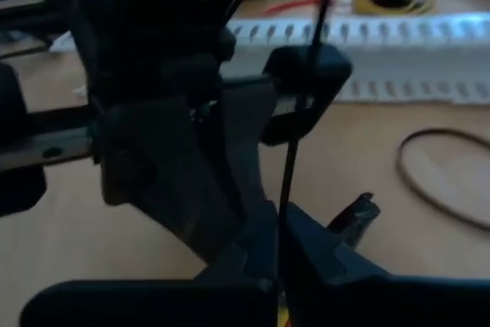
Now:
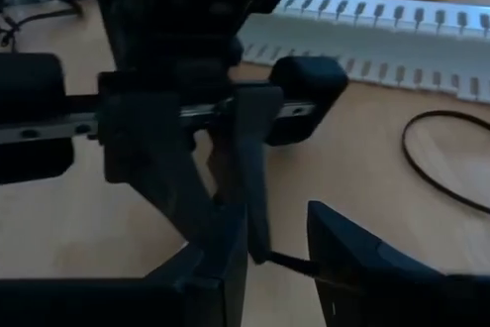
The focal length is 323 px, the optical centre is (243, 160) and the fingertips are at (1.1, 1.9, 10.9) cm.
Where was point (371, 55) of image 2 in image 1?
[363, 75]
